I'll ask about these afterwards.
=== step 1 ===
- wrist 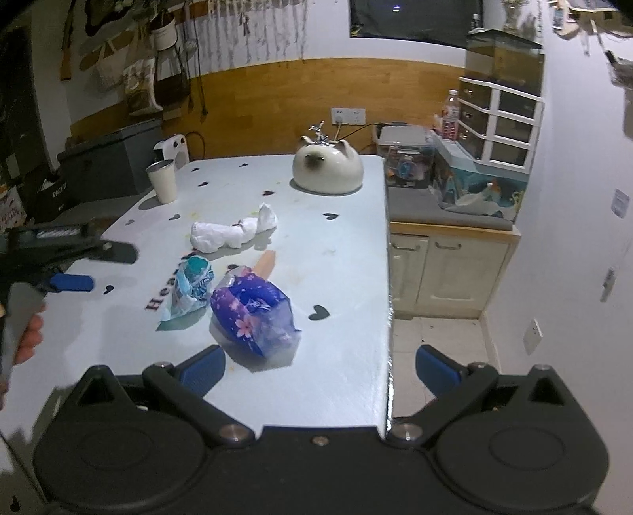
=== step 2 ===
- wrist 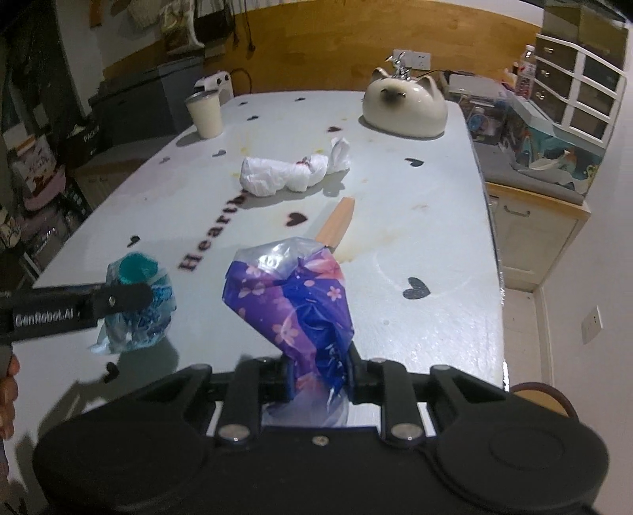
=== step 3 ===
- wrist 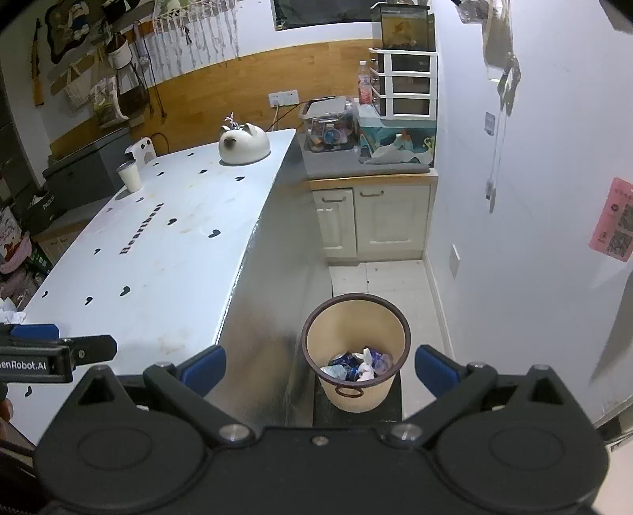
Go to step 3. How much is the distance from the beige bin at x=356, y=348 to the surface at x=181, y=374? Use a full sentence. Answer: Measured point to point, the beige bin at x=356, y=348 and the surface at x=181, y=374 are 803 mm apart.
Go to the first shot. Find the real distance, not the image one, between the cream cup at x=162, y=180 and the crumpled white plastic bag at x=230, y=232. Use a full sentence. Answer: The actual distance between the cream cup at x=162, y=180 and the crumpled white plastic bag at x=230, y=232 is close to 349 mm.
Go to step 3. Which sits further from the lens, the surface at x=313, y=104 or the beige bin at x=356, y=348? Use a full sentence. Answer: For the beige bin at x=356, y=348 versus the surface at x=313, y=104, the deeper object is the surface at x=313, y=104.
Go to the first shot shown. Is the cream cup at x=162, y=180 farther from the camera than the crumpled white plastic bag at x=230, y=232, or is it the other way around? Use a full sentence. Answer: Of the cream cup at x=162, y=180 and the crumpled white plastic bag at x=230, y=232, the one sitting further away is the cream cup.
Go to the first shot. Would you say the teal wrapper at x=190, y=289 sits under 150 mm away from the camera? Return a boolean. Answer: false
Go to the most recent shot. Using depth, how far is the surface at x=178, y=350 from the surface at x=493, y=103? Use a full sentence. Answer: The distance separating the surface at x=178, y=350 and the surface at x=493, y=103 is roughly 828 mm.
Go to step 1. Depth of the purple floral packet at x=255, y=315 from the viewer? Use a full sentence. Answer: The depth of the purple floral packet at x=255, y=315 is 307 mm.
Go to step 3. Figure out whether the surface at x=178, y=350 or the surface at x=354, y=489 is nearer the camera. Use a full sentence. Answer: In the comparison between the surface at x=354, y=489 and the surface at x=178, y=350, the closer to the camera is the surface at x=354, y=489.
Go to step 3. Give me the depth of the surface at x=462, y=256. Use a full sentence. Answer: The surface at x=462, y=256 lies at roughly 923 mm from the camera.
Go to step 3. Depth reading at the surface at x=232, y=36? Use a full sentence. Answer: The distance from the camera to the surface at x=232, y=36 is 1184 mm.
